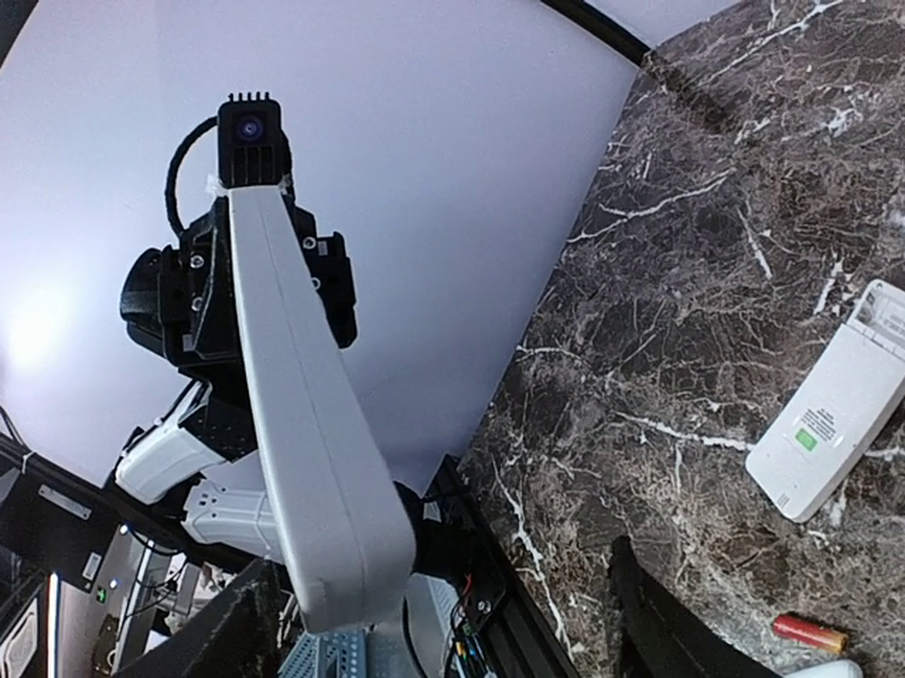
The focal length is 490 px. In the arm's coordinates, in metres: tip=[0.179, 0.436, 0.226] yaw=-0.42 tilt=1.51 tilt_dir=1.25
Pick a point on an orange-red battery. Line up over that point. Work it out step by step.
Orange-red battery: pixel (789, 627)
Where the gripper would land: (822, 637)
Offset right in the picture ~ -0.015 m
Offset up in the picture ~ 0.015 m
Picture right, in the arm's axes = (cos(yaw), sin(yaw)) = (cos(-0.42), sin(-0.42)) = (0.913, -0.408)
Picture up, in the arm's axes = (-sin(yaw), cos(yaw)) = (0.408, 0.913)
Move = offset right * picture right + offset up * picture up = -0.015 * (0.913, -0.408) + 0.015 * (0.408, 0.913) = (-0.008, 0.020) m
Goal = tip + move = (0.179, 0.436) + (-0.008, 0.020) = (0.171, 0.456) m
Distance to move = sqrt((-0.008)**2 + 0.020**2) = 0.022 m
Lined up before the move (within 0.02 m)? 0.022 >= 0.02, so no
